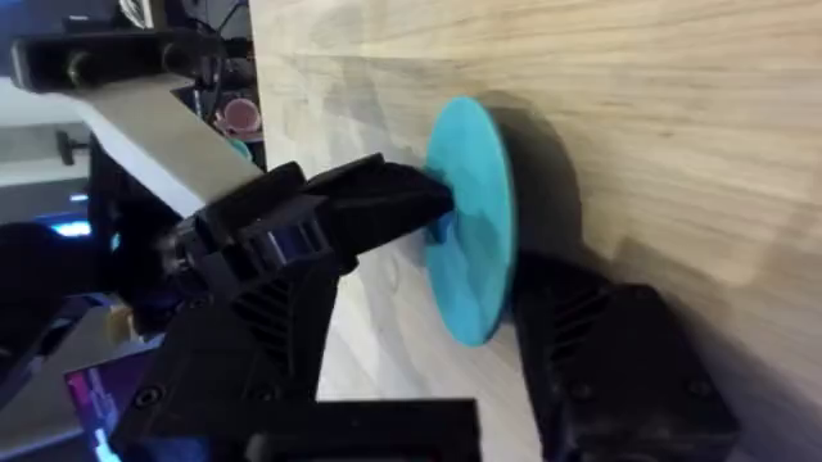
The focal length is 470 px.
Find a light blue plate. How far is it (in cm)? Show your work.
Location: (472, 236)
Opposite edges: (470, 99), (470, 344)
Size in the image = 344 - 99 = 245 px
Actual size ≈ 11.1 cm
Distance = focal length * actual size / size in the image = 470 * 11.1 / 245 = 21.3 cm
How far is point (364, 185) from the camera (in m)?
0.255
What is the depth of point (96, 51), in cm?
25.7
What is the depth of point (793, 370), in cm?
12.5
